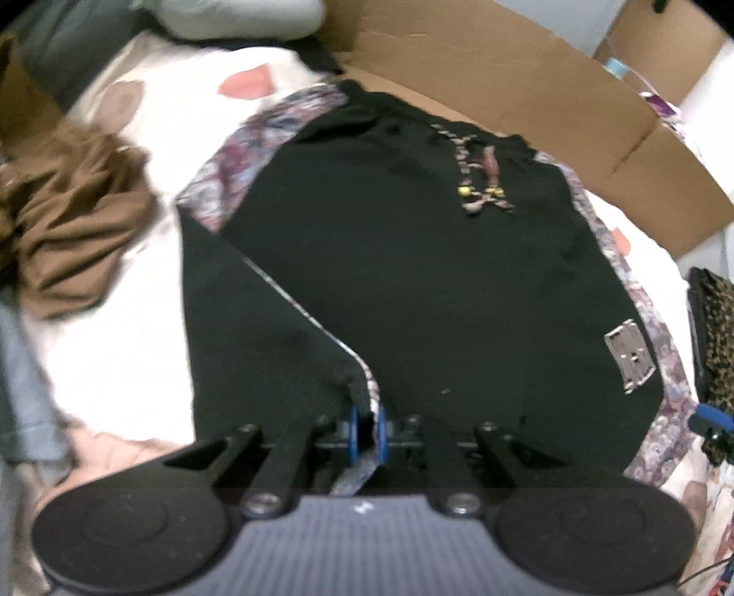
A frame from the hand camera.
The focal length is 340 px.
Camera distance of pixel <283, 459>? 8.2cm
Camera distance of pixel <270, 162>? 27.5cm
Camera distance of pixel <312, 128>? 29.5cm
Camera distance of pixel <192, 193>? 25.1cm
